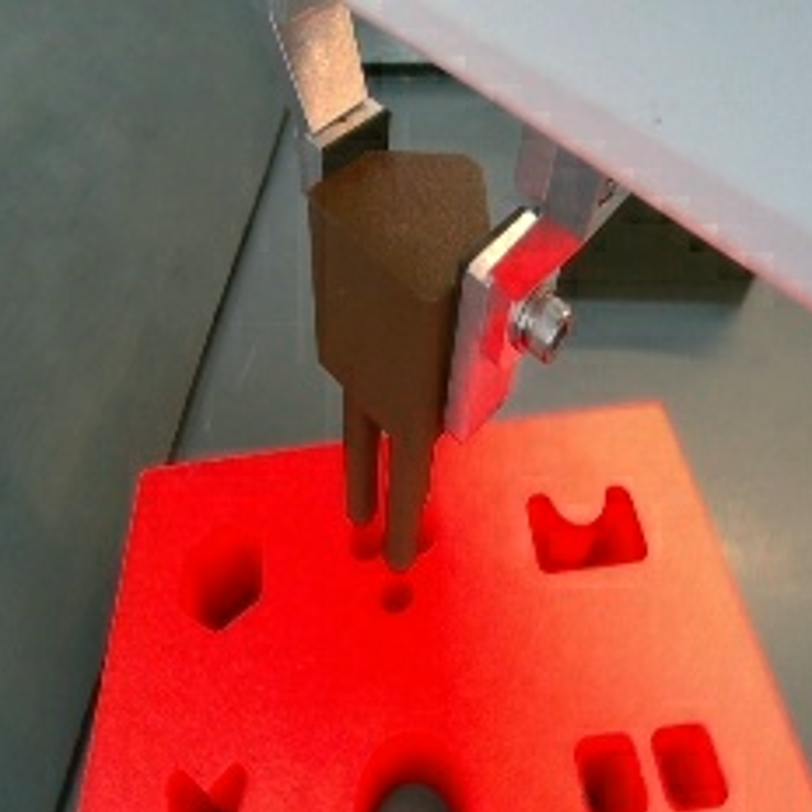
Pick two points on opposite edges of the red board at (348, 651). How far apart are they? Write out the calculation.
Physical span ≈ 22.9 cm
Edges: (110, 651), (757, 651)
Apparent span = 757 - 110 = 647 px
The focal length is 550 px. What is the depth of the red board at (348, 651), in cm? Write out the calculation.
Distance = focal length × physical span / apparent span = 550 × 22.9 / 647 = 19.5 cm
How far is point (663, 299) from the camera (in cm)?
33.8
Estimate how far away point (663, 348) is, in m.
0.321
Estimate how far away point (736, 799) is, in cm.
16.5
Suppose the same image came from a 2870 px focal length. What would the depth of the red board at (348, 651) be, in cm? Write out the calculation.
Distance = focal length × physical span / apparent span = 2870 × 22.9 / 647 = 101.6 cm
